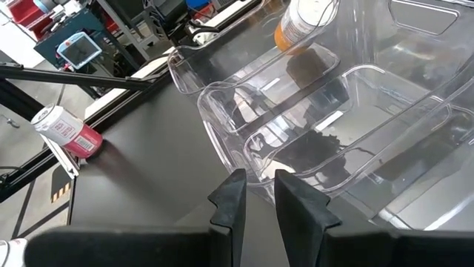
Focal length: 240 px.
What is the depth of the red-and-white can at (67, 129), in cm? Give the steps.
Real span: about 6.3 cm
Endpoints: (59, 144), (76, 117)
Span in pixels = sqrt((76 - 59)^2 + (144 - 117)^2) = 32 px
Distance = focal length * real span / span in pixels = 240 * 6.3 / 32 = 47.2 cm
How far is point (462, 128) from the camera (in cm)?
24.8
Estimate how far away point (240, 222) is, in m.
0.074
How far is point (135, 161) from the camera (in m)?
0.455
